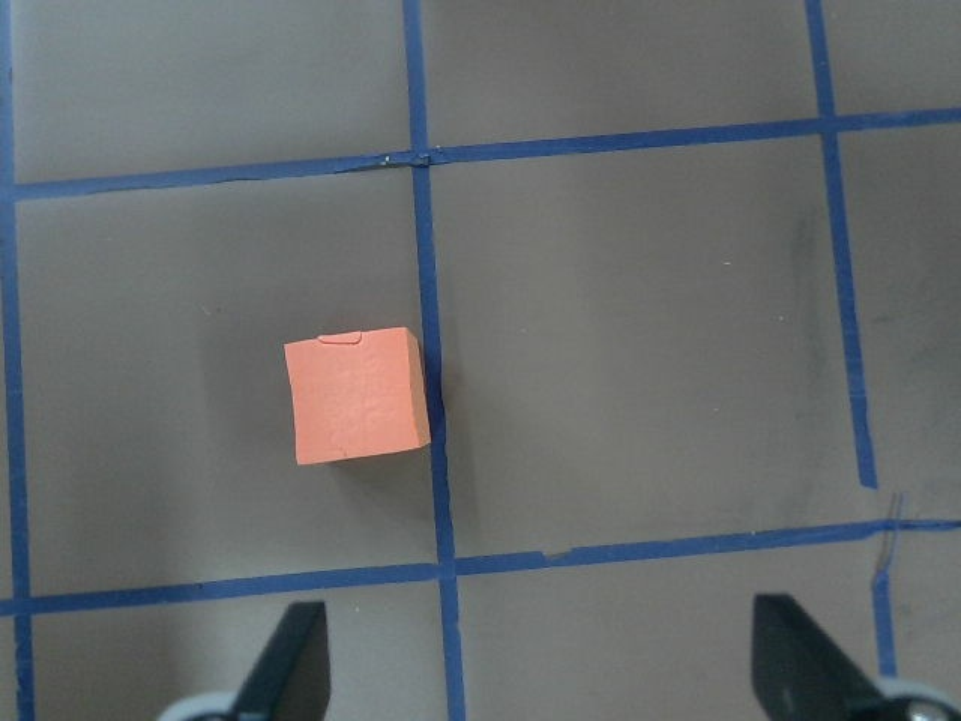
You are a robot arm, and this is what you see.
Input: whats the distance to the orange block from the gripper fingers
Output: Roughly 20.0 cm
